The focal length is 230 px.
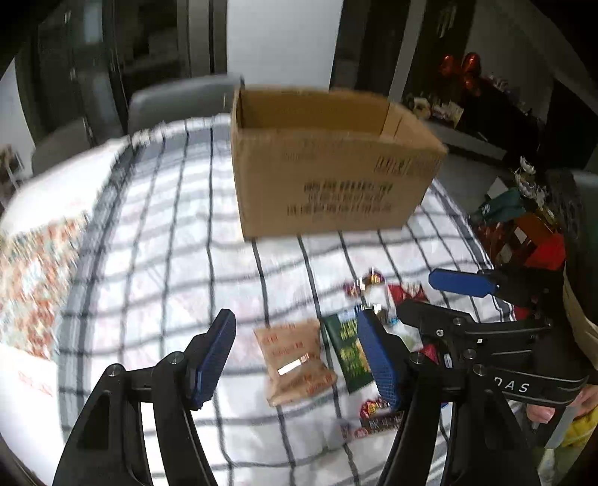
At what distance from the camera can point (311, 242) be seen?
29.9 centimetres

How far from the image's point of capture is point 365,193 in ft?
0.800

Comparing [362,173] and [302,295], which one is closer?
[362,173]

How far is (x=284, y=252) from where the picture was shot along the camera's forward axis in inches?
11.29

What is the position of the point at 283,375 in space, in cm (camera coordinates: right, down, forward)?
(-1.1, 10.2, 17.5)

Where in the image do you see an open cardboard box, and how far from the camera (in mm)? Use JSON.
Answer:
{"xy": [329, 168], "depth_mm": 207}

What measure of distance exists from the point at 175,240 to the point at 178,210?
5.8cm

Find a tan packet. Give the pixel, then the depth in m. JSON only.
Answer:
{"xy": [295, 362], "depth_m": 0.181}

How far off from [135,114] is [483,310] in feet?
3.035

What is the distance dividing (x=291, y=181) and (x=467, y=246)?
1.087ft

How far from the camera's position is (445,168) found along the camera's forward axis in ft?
6.153

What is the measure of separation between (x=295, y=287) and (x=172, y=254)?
0.167 m

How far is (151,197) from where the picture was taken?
1.076 feet

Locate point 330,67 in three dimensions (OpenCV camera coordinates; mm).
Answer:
(200, -1080, 990)

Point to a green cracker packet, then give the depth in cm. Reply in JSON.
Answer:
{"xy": [347, 351], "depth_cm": 21.3}

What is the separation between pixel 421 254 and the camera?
0.303 metres

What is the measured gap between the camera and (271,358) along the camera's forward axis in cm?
18.7

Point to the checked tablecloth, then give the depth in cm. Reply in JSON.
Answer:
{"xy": [168, 224], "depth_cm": 29.8}

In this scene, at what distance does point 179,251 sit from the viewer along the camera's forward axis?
0.899 feet

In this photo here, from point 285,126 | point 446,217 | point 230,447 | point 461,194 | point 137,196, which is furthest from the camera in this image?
point 461,194

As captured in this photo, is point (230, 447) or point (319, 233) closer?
point (230, 447)
